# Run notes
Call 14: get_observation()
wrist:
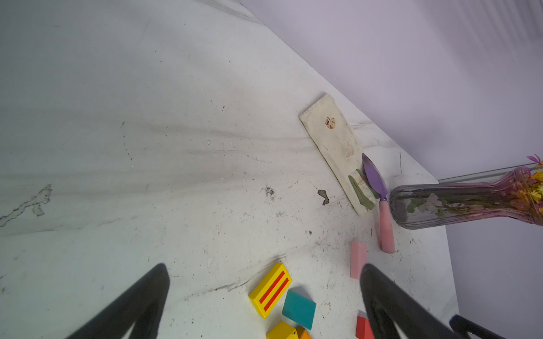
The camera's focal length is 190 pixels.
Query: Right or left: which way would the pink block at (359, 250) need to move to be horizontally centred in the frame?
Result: Left.
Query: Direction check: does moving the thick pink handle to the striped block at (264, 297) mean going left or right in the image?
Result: Left.
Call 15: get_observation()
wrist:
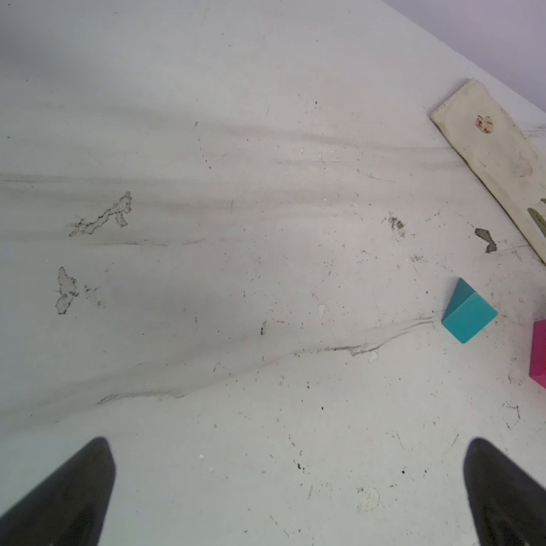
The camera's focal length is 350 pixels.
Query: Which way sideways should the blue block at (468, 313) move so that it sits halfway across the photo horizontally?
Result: Left.
